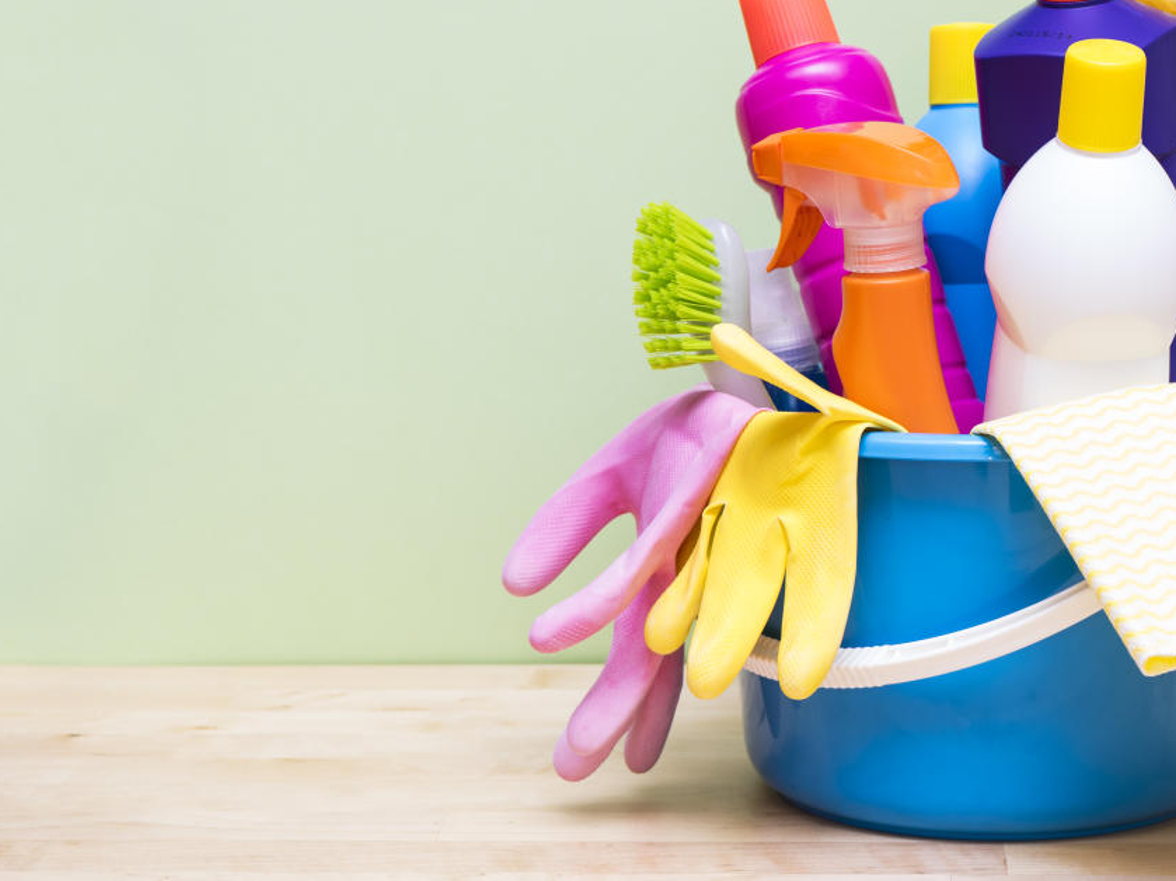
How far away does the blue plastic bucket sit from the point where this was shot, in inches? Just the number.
41.9
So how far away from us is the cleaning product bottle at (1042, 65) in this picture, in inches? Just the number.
43.4
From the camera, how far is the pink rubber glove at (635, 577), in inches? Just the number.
43.7
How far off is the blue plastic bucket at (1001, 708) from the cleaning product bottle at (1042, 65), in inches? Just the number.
12.2
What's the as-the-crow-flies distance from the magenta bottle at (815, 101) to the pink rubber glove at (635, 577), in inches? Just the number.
9.8
